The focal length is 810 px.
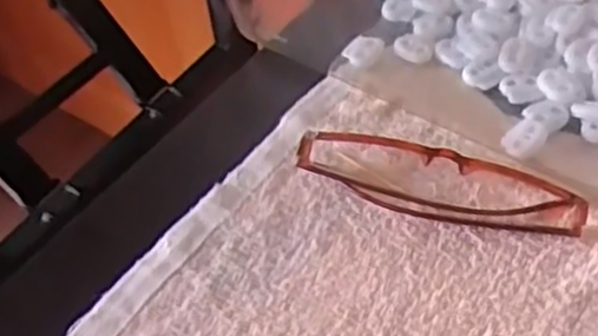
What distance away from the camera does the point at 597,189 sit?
0.369 meters

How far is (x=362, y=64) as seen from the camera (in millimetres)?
435

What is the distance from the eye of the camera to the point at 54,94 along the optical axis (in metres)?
0.719

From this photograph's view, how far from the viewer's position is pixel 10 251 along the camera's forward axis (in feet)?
2.277

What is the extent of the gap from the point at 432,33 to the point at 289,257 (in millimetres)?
156

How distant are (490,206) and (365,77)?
4.11 inches

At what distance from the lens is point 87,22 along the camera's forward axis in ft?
2.367

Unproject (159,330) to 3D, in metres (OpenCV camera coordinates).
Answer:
(-0.058, 0.069, 0.351)

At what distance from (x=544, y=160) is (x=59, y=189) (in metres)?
0.466

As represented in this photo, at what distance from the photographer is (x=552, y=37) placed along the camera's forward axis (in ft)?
1.382

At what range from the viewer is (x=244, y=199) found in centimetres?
39.1

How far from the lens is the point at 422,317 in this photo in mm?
339

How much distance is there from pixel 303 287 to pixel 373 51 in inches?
5.80

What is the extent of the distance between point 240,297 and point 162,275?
3.7 centimetres

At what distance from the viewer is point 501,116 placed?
40.3 centimetres

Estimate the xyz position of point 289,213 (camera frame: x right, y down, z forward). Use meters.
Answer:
(-0.004, 0.022, 0.384)

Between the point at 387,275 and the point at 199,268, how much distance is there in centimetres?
8.4

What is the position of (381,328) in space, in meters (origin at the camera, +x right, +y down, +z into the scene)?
(0.035, 0.068, 0.338)
